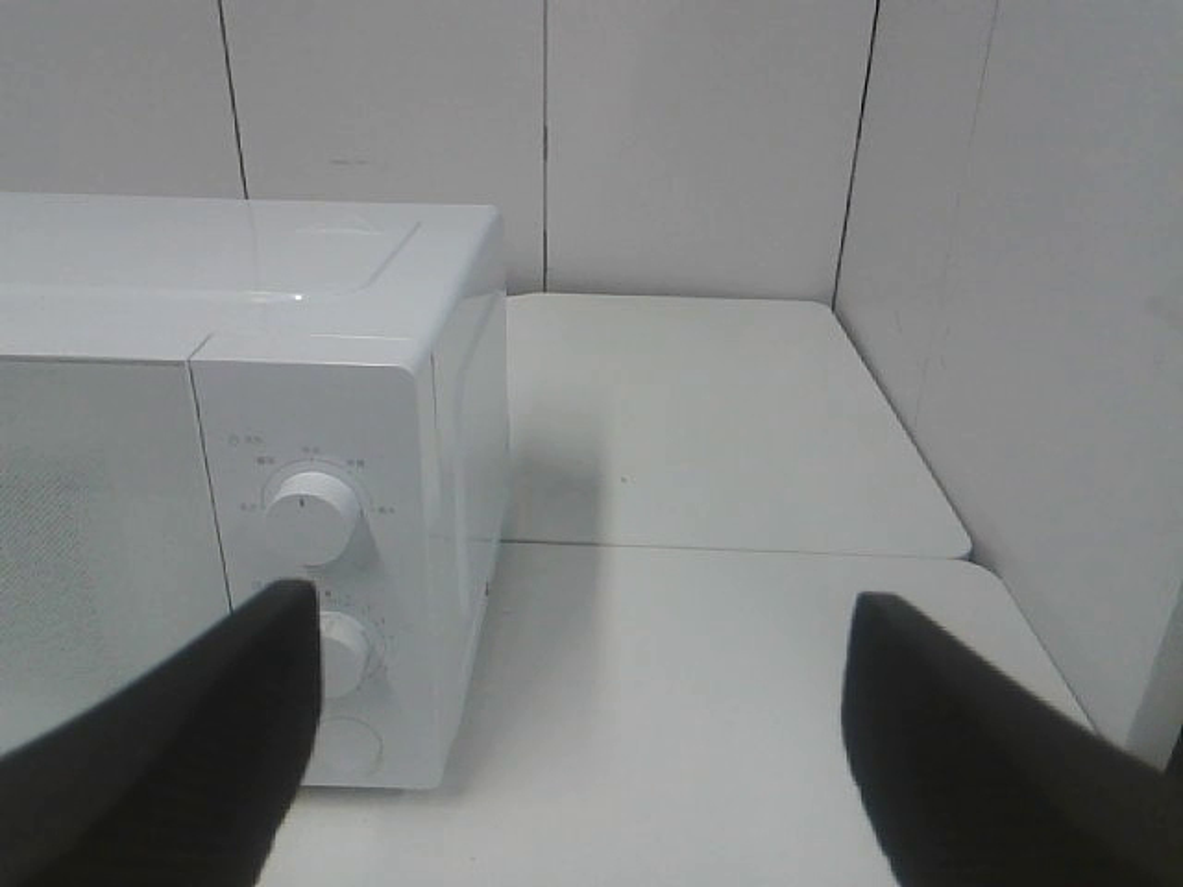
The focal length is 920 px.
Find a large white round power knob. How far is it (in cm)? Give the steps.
Location: (315, 509)
Edge pixels: (289, 556), (334, 477)
Size in the image = √((334 − 289)² + (556 − 477)²) = 91 px
Actual size ≈ 3.9 cm
Depth = focal length × actual size ÷ size in the image = 920 × 3.9 ÷ 91 = 39.4 cm
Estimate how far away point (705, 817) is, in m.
0.472
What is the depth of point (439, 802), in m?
0.480
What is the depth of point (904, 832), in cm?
10.7
